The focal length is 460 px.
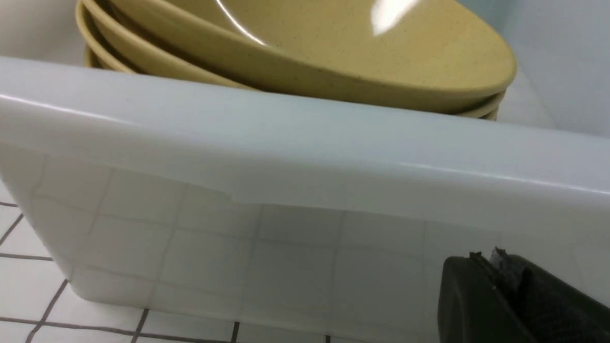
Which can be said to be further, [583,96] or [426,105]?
[583,96]

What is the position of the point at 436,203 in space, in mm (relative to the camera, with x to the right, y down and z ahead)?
(38, 9, 135)

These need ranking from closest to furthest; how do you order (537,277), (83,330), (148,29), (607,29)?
(537,277) < (148,29) < (83,330) < (607,29)

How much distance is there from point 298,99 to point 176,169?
45 millimetres

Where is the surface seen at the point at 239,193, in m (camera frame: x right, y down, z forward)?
(-0.020, 0.007, 0.141)

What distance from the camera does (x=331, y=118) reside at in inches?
5.71

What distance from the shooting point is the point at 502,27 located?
581 millimetres

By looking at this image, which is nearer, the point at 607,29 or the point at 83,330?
the point at 83,330

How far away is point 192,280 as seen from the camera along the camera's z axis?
23.1cm

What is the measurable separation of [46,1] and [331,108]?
5.65 inches

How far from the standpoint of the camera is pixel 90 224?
0.672 ft

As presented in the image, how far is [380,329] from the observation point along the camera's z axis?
24.6 cm

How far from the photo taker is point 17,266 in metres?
0.288

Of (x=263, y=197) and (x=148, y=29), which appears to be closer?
(x=263, y=197)

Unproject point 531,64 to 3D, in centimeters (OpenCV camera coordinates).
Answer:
(25.6, -12.1, 52.5)

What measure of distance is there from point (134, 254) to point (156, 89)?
0.102m

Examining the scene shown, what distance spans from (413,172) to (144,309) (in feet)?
0.650

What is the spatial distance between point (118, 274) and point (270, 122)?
14.4 cm

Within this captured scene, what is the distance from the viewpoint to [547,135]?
15.0 cm

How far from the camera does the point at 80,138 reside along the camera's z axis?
0.138m

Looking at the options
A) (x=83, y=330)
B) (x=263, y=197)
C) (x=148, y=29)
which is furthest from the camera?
(x=83, y=330)

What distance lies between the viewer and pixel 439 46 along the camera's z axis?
11.45 inches

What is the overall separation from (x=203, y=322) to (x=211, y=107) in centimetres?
16.3
